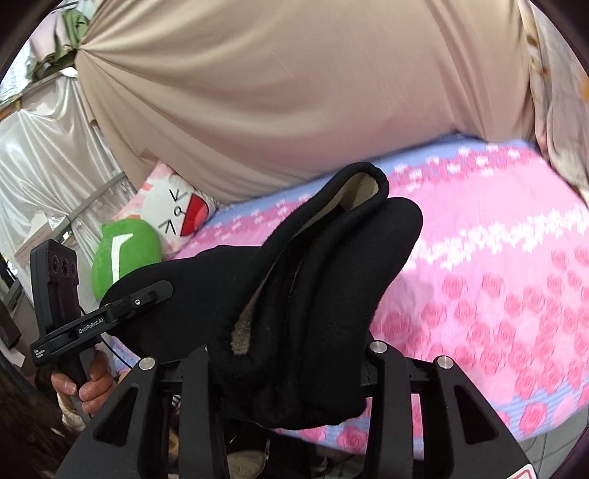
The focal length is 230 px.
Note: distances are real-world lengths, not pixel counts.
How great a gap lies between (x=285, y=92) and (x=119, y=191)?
0.86 m

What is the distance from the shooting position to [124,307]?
0.525 ft

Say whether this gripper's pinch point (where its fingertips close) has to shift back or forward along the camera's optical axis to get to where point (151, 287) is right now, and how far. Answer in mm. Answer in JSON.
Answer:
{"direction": "forward", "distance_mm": 67}

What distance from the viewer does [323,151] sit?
584 mm

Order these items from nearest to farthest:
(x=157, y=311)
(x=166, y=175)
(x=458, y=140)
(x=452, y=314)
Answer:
1. (x=157, y=311)
2. (x=452, y=314)
3. (x=458, y=140)
4. (x=166, y=175)

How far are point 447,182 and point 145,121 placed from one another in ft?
3.25

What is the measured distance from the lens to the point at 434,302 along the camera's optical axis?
9.67 inches

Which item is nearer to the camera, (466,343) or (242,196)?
(466,343)

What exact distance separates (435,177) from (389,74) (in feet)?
0.86

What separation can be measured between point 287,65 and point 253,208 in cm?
51.1

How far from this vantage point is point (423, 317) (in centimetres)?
24.0

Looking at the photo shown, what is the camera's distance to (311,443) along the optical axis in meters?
0.18

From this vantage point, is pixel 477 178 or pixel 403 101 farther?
pixel 403 101

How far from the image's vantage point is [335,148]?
567mm

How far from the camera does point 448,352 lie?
0.624 ft

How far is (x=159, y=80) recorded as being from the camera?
47.0 cm

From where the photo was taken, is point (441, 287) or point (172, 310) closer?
point (172, 310)

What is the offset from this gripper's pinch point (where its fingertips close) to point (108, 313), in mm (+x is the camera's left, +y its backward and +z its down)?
(160, -10, 19)

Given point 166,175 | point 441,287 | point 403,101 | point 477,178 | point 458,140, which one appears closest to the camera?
point 441,287

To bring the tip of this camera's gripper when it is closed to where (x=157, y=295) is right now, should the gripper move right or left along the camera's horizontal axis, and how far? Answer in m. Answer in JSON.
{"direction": "left", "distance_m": 0.139}

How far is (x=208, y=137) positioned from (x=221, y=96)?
0.17 meters

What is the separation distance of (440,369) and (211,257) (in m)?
0.21

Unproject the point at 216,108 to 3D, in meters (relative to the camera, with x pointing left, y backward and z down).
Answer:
(0.229, -0.535, -0.402)

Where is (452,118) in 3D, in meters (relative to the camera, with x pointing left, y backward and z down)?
(-0.408, -0.416, -0.340)

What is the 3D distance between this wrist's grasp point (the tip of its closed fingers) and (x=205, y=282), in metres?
0.11

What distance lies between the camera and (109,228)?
2.288 ft

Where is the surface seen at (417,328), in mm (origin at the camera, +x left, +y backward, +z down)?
(-145, -234, 95)
